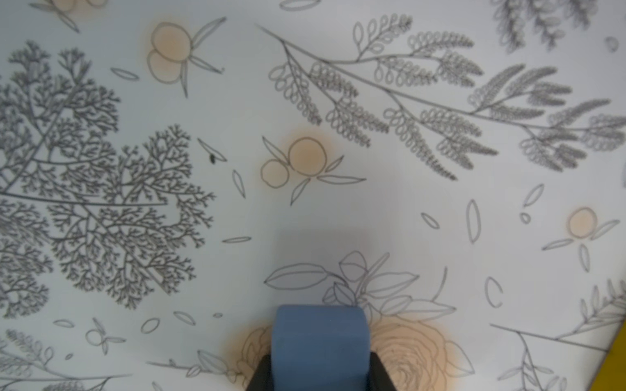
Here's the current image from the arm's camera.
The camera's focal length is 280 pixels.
Input: Find the distance between the light blue block seen at column 320, row 370 and the camera. Give it in cm.
Output: 7.7
Input: How far is pixel column 503, row 195 from where the picture was taken in cm?
Output: 8.6
Input: distance from camera to pixel column 123, row 367 in cm?
Output: 9.5
Input: What depth would a depth sensor at the camera report for pixel column 2, row 82 in cm?
Output: 8.1
Input: Please tell me the depth of pixel column 345, row 61 as seen from the camera. Give it in cm.
Output: 8.0
